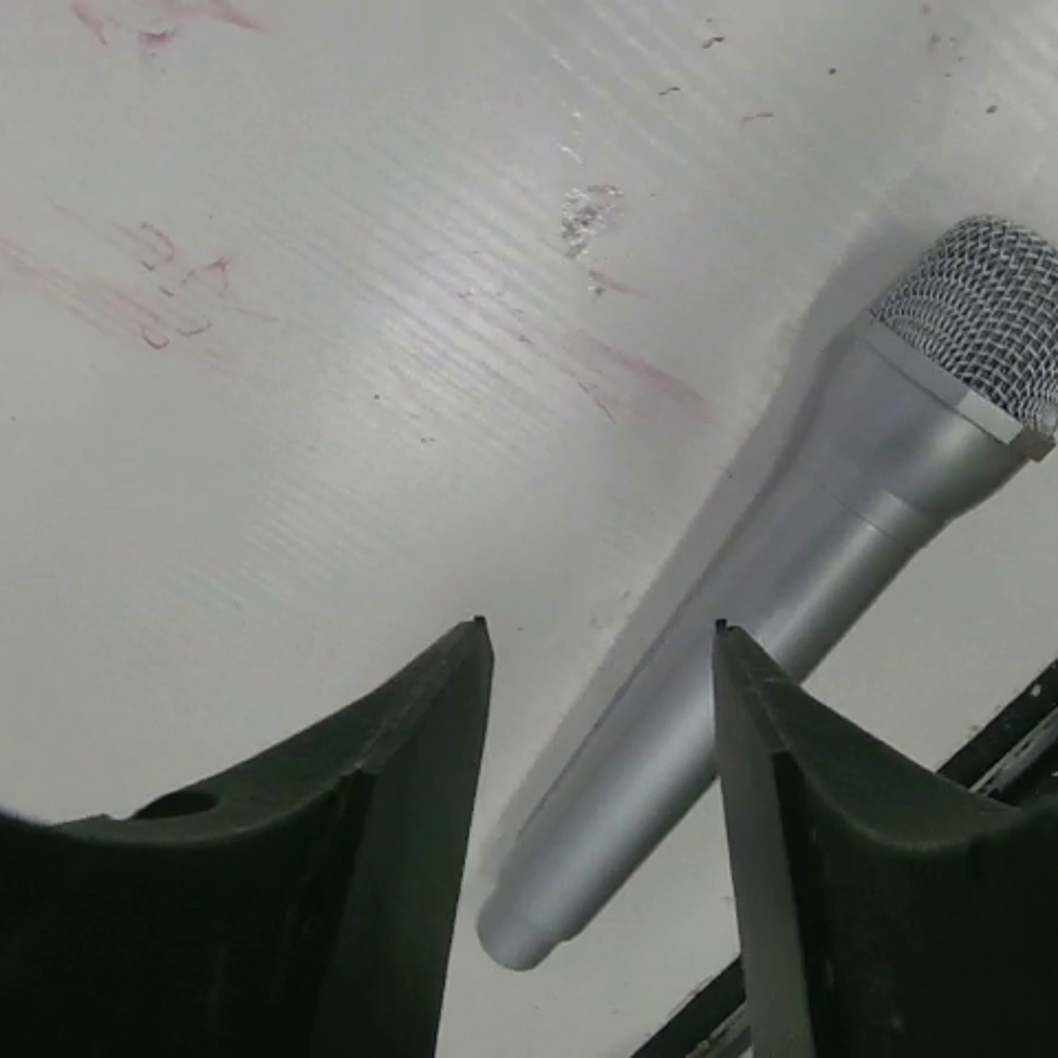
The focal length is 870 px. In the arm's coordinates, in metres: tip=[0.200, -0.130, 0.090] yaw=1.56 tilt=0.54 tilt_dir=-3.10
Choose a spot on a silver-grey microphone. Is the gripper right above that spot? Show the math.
Silver-grey microphone: pixel (957, 375)
Where the gripper would land: (622, 509)
Error right in the image ≈ 0.071 m
Error up in the image ≈ 0.041 m
Image right, in the arm's axes = (cos(yaw), sin(yaw)) = (cos(1.56), sin(1.56)) = (0.011, 1.000)
Image up, in the arm's axes = (-sin(yaw), cos(yaw)) = (-1.000, 0.011)
Move = error right × image right + error up × image up = 0.071 × (0.011, 1.000) + 0.041 × (-1.000, 0.011) = (-0.040, 0.071) m
Target = tip + move = (0.200, -0.130) + (-0.040, 0.071) = (0.160, -0.059) m
Distance to move = √((-0.040)² + 0.071²) = 0.081 m
Lined up (within 0.02 m)? 0.081 ≥ 0.02, so no
